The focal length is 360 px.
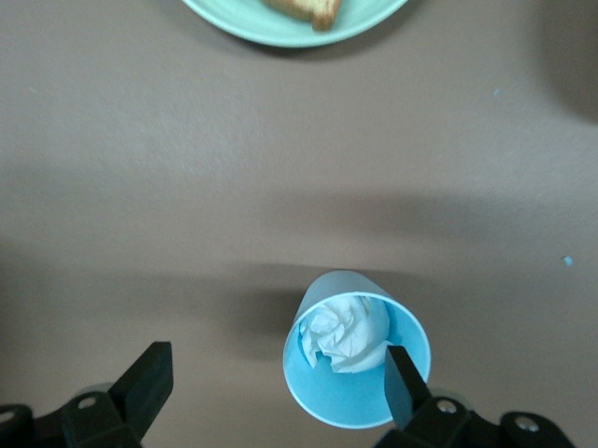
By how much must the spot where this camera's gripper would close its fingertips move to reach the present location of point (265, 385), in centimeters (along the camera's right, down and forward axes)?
(-1.7, 5.9, 11.3)

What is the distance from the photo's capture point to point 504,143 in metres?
0.251

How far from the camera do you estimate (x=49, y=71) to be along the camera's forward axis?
243 millimetres

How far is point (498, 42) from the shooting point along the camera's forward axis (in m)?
0.242

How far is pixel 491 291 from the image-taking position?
0.875ft

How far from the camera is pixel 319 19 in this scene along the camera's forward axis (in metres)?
0.222

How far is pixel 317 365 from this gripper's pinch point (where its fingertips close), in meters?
0.071

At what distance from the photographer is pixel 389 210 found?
0.846 ft

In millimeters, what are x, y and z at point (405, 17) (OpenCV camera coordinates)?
(69, -141, 239)

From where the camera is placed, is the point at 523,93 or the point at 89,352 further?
the point at 89,352

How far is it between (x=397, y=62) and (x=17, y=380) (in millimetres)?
366

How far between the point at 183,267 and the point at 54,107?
14.1 cm

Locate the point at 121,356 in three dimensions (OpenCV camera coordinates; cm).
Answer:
(-13.8, 9.8, 27.3)

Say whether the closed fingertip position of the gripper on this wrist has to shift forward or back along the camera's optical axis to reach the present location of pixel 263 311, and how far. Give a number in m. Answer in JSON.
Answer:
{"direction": "forward", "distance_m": 0.104}

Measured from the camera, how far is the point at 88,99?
0.808 ft

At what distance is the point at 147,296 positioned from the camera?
267 mm

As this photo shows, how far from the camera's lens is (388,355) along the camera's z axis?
144 millimetres

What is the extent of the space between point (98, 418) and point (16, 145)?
238 mm

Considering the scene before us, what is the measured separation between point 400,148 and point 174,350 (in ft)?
0.731

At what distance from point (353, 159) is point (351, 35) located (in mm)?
77

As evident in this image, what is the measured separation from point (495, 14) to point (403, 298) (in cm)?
20.4

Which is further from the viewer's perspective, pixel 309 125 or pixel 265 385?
pixel 265 385

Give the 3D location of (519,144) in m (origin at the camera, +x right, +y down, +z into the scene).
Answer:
(0.152, -0.059, 0.251)

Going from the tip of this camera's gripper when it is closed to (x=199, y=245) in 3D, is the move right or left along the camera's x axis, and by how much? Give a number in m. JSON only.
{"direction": "left", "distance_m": 0.063}

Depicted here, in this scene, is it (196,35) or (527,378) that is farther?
(527,378)
